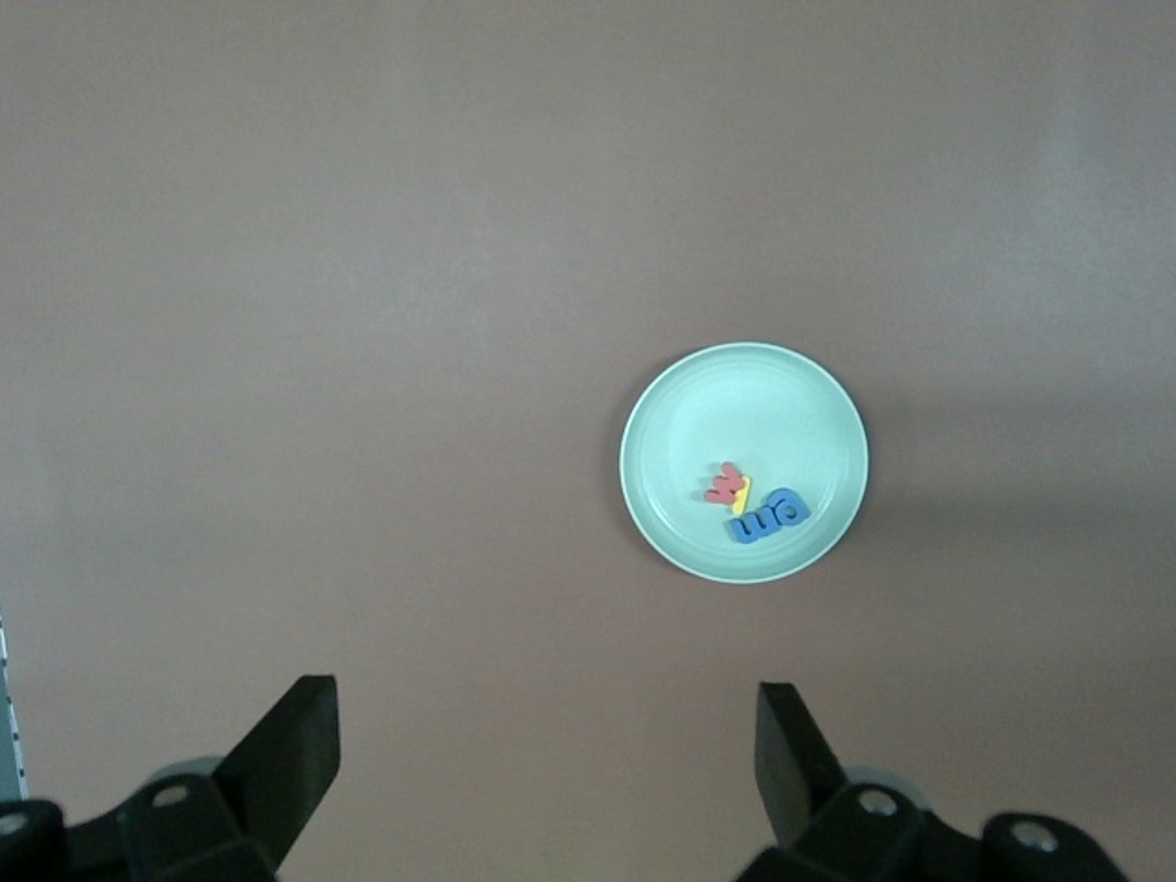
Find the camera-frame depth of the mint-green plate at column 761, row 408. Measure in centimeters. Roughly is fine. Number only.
60
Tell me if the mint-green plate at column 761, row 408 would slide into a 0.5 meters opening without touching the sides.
yes
